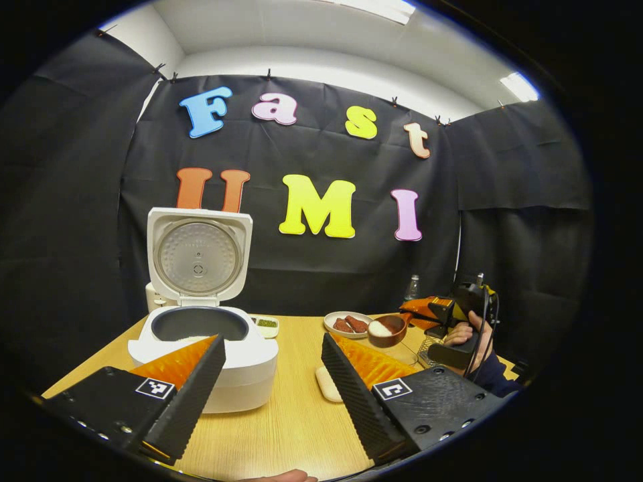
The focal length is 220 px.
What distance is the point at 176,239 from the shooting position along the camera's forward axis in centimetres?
36.6

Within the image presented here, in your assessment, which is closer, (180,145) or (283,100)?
(180,145)

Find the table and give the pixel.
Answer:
(289,422)

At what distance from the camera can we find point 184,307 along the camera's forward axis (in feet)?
1.184

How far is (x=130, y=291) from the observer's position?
0.627 meters

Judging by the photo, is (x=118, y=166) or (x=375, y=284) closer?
(x=118, y=166)

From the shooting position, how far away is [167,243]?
356mm

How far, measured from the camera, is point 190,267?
39.6 centimetres

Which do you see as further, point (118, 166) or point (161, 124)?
point (161, 124)

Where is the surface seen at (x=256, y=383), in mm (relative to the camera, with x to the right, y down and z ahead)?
(-76, 219, 218)

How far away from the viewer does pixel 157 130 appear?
0.656 m

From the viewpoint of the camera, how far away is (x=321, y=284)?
37.11 inches

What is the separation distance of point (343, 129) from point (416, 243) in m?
0.780

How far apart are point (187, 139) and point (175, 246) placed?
28.35 inches

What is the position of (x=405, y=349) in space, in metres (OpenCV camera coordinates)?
(0.288, 0.385, 0.566)

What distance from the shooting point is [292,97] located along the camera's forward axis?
902 mm

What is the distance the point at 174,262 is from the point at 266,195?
1.919ft

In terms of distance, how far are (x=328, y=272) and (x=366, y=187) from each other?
1.647ft
